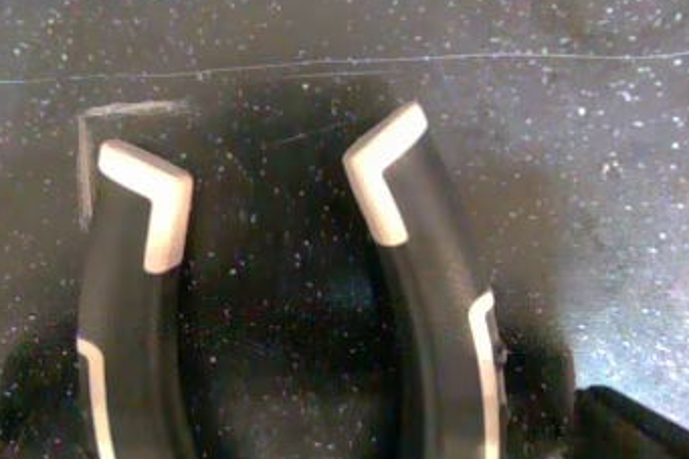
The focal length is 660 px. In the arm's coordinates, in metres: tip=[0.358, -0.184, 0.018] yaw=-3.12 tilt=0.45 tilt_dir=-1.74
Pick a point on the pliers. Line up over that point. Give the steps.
Pliers: at (132, 330)
Where the gripper would land: (270, 425)
Offset right in the image ≈ -0.018 m
Offset up in the image ≈ 0.017 m
Image right, in the arm's axes = (cos(yaw), sin(yaw)) = (cos(-3.12), sin(-3.12)) = (-1.000, -0.022)
Image up, in the arm's axes = (-sin(yaw), cos(yaw)) = (0.022, -1.000)
Move = offset right × image right + offset up × image up = -0.018 × (-1.000, -0.022) + 0.017 × (0.022, -1.000) = (0.018, -0.017) m
Target = tip + move = (0.358, -0.184) + (0.018, -0.017) = (0.376, -0.201) m
Length of the move = √(0.018² + (-0.017)²) = 0.025 m
Lined up before moving (within 0.02 m)? 0.025 ≥ 0.02, so no
